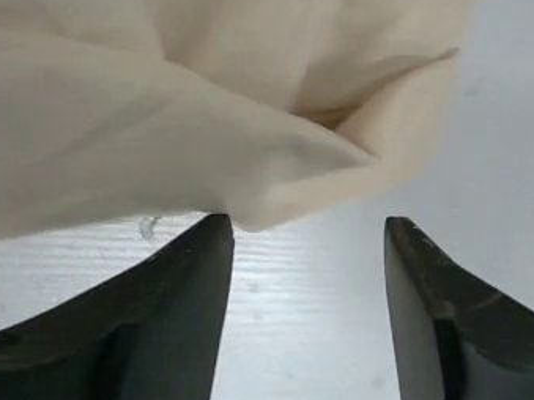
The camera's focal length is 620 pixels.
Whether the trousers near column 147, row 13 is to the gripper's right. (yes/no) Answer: No.
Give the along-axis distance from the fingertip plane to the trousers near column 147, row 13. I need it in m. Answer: 0.079
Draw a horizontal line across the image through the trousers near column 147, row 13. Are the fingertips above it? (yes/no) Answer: No.
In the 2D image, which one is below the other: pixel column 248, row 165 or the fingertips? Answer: The fingertips.
